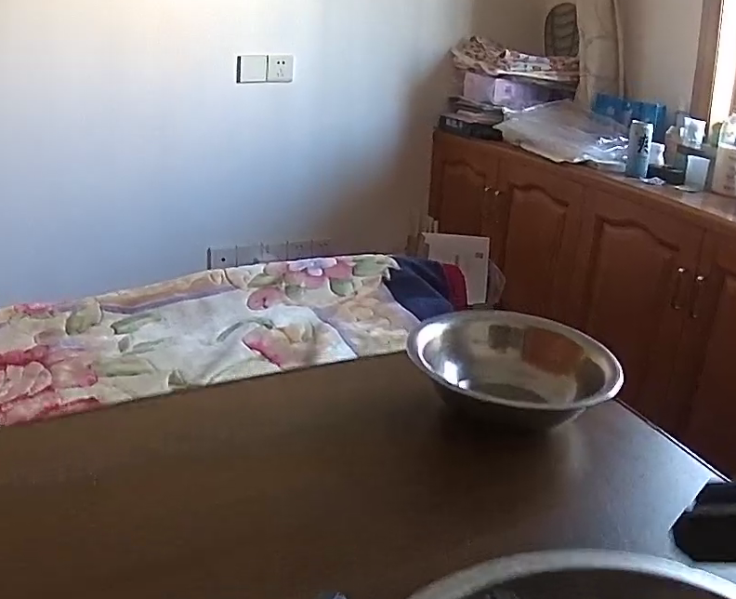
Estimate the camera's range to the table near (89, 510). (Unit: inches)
12.3 in
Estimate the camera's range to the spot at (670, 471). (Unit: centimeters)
36.8 cm
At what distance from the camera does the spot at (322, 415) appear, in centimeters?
40.6 cm
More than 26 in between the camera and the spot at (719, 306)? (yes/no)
Yes
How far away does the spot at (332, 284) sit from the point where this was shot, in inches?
53.7 in
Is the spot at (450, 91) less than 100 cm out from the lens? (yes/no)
No
